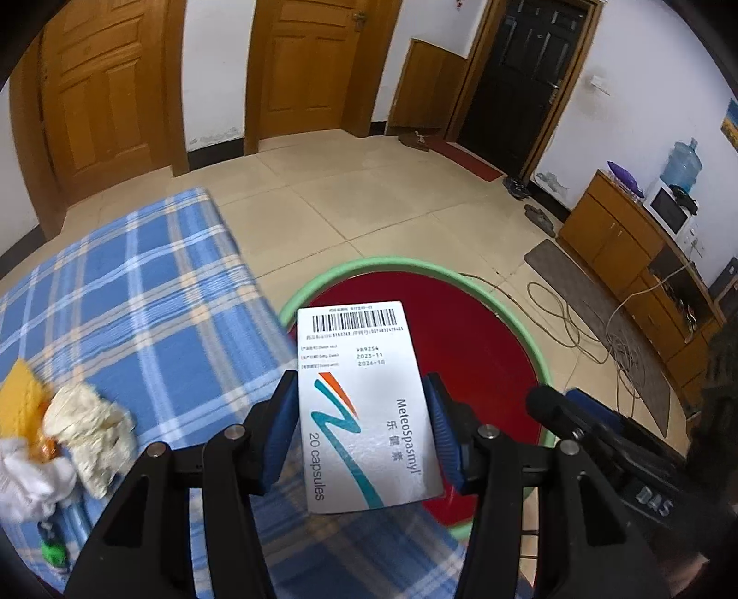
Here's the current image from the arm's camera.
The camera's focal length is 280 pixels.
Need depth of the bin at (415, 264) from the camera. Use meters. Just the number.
0.267
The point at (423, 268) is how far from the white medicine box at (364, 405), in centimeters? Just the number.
19.2
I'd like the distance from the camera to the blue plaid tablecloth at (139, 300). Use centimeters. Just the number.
16.6
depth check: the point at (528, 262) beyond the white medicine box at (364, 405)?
yes
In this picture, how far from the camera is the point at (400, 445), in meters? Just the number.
0.092
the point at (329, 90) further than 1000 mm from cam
yes
